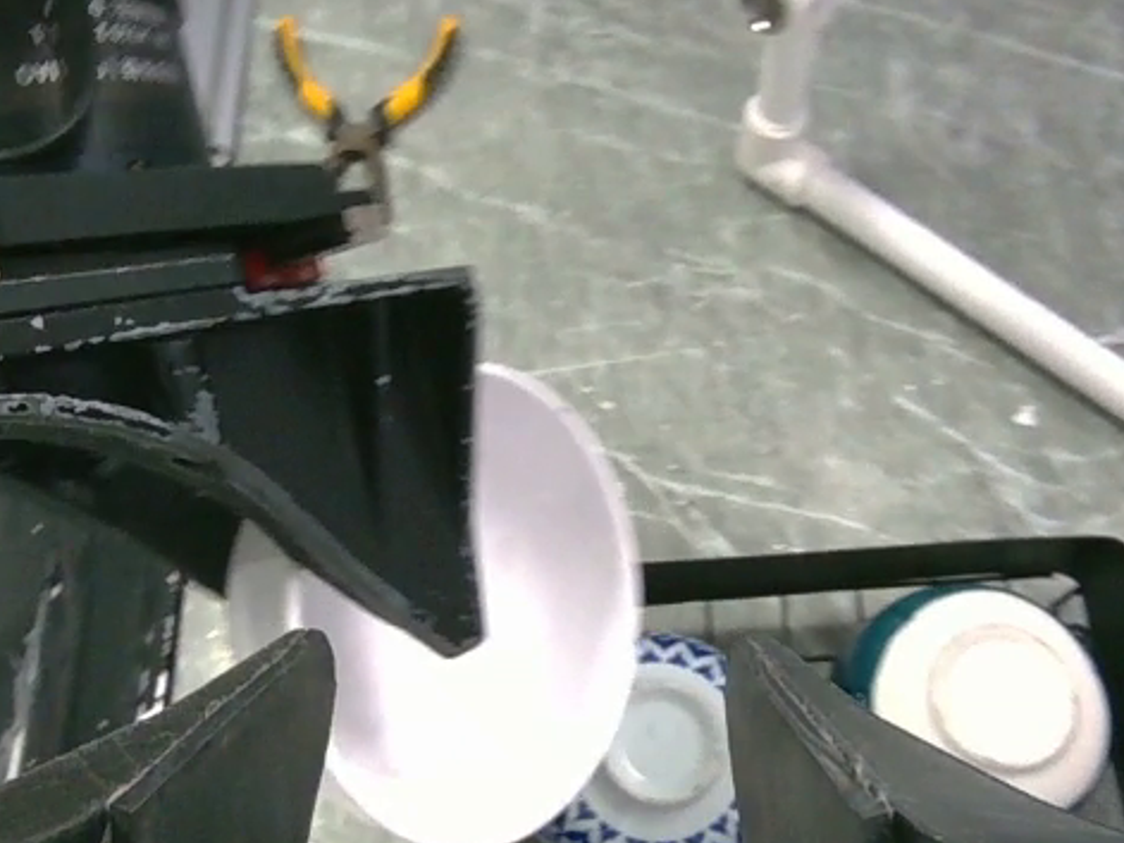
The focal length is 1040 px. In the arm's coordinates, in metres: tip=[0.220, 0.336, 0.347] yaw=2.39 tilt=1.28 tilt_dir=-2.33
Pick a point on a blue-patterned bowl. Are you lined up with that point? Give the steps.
Blue-patterned bowl: at (645, 839)
Where the gripper would land, going straight down: (545, 787)
Error right in the image ≈ 0.036 m
Error up in the image ≈ 0.007 m, after correcting for the viewing angle (in raw pixels, the point is below the landing spot)
Image right, in the arm's axes = (cos(yaw), sin(yaw)) = (cos(2.39), sin(2.39)) = (-0.731, 0.683)
Image up, in the arm's axes = (-sin(yaw), cos(yaw)) = (-0.683, -0.731)
Move = error right × image right + error up × image up = 0.036 × (-0.731, 0.683) + 0.007 × (-0.683, -0.731) = (-0.031, 0.019) m
New position = tip + move = (0.220, 0.336) + (-0.031, 0.019) = (0.189, 0.355) m
Length of the move = √((-0.031)² + 0.019²) = 0.036 m
Lined up (within 0.02 m)? 0.036 ≥ 0.02, so no
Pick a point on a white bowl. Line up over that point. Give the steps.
White bowl: at (471, 743)
Where the gripper would land, going straight down: (545, 787)
Error right in the image ≈ -0.019 m
Error up in the image ≈ 0.011 m
Image right, in the arm's axes = (cos(yaw), sin(yaw)) = (cos(2.39), sin(2.39)) = (-0.731, 0.683)
Image up, in the arm's axes = (-sin(yaw), cos(yaw)) = (-0.683, -0.731)
Move = error right × image right + error up × image up = -0.019 × (-0.731, 0.683) + 0.011 × (-0.683, -0.731) = (0.006, -0.021) m
New position = tip + move = (0.220, 0.336) + (0.006, -0.021) = (0.226, 0.315) m
Length of the move = √(0.006² + (-0.021)²) = 0.022 m
Already lined up (within 0.02 m)? 0.022 ≥ 0.02, so no
